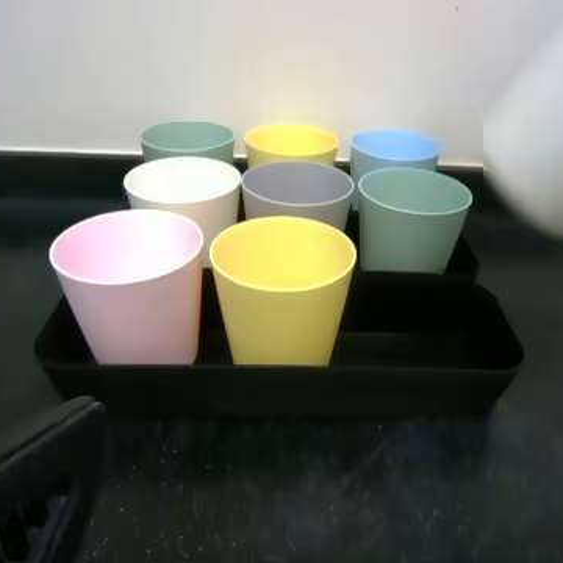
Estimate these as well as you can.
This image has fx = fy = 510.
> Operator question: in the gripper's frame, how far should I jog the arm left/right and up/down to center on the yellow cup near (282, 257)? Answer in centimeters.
left by 3.6 cm; down by 4.4 cm
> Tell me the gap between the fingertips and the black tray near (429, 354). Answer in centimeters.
25.3 cm
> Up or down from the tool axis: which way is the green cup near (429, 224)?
down
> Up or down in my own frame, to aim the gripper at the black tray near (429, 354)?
down
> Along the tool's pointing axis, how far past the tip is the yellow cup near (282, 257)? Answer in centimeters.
19.7 cm
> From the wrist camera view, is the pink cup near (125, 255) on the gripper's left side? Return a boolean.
true
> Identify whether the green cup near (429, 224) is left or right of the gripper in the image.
right
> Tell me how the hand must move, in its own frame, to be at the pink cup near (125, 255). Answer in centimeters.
left by 12.5 cm; down by 4.1 cm; forward by 18.8 cm
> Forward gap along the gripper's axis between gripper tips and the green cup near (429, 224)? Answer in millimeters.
245 mm
